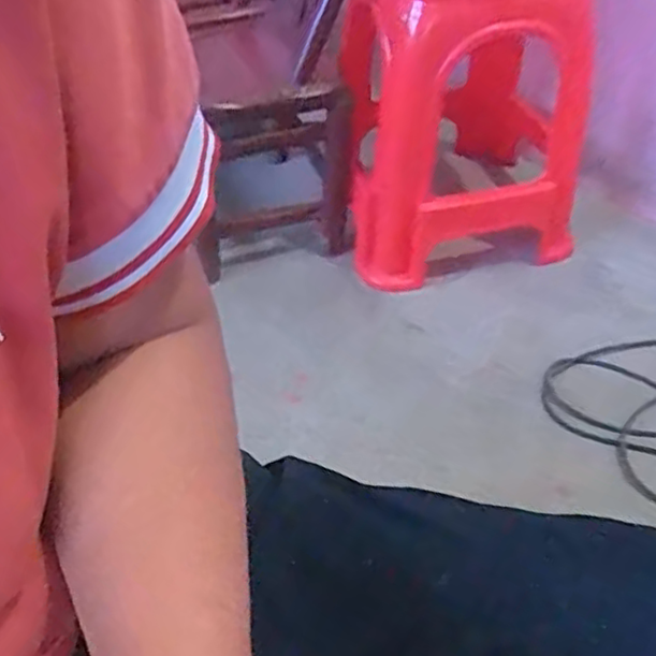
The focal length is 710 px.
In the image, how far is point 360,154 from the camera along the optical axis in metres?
1.192

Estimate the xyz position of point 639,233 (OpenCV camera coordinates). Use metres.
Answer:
(0.576, -0.170, 1.363)

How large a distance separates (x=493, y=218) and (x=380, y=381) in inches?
13.76

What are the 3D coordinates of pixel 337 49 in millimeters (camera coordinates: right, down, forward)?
(14, -423, 1157)

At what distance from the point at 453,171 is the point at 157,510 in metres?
1.344

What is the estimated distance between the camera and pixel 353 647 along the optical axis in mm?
359

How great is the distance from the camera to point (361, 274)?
4.136 ft

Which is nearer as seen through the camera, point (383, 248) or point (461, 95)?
point (383, 248)

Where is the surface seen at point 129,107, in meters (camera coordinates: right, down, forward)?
(-0.058, -0.064, 0.217)

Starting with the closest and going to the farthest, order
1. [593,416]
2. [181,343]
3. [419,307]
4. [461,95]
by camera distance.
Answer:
[181,343], [593,416], [419,307], [461,95]

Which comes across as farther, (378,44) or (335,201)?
(335,201)

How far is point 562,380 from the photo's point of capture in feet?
3.543

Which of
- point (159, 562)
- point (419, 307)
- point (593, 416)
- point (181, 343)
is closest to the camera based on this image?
point (159, 562)

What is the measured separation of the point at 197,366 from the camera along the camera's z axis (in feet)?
0.946

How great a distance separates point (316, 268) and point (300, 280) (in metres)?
0.040

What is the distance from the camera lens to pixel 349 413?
3.421ft

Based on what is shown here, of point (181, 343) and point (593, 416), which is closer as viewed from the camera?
point (181, 343)

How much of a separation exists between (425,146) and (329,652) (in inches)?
34.26

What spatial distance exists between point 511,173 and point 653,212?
0.920ft

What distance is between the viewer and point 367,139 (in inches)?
46.08

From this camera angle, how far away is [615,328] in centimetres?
119.3

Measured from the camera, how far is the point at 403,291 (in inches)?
48.88

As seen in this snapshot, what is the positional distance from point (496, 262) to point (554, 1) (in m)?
0.434
